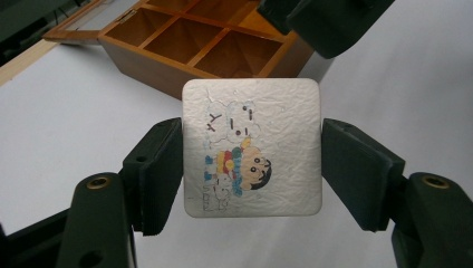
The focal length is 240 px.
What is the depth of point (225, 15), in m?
0.307
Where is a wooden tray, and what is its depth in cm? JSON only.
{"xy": [176, 41], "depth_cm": 25.9}
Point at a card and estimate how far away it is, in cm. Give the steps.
Location: (251, 117)
Endpoints: (251, 78), (253, 216)
Span in pixels = √((253 - 251)² + (216 - 78)²) = 138 px
True span ≈ 5.2 cm
Depth = focal length · true span / span in pixels = 240 · 5.2 / 138 = 9.0 cm
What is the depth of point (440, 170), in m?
0.177
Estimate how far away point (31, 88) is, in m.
0.301
